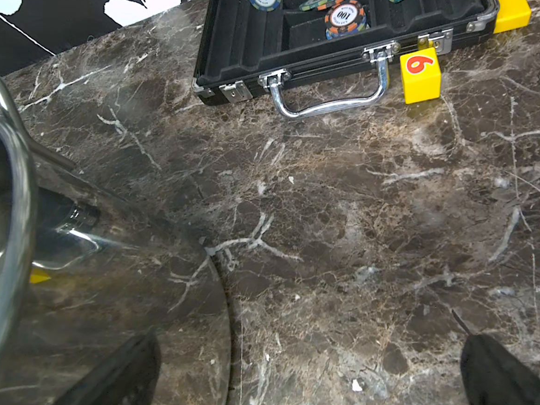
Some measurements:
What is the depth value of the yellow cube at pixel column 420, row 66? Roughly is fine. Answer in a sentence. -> The distance between the lens and the yellow cube at pixel column 420, row 66 is 25 cm.
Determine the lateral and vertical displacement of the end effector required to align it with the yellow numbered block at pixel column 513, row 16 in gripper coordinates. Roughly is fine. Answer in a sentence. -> Aligning the claw with the yellow numbered block at pixel column 513, row 16 in the end effector's frame takes 16 cm right and 8 cm up.
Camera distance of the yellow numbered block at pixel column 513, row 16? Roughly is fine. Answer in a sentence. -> The camera sees the yellow numbered block at pixel column 513, row 16 at a depth of 25 cm.
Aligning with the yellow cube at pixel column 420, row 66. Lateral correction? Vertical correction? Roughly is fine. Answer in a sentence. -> To face the yellow cube at pixel column 420, row 66 head-on, the hand should translate 9 cm right and 5 cm up.
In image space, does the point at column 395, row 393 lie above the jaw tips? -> No.
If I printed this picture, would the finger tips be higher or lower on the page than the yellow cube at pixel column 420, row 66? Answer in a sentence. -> The finger tips are lower in the picture.
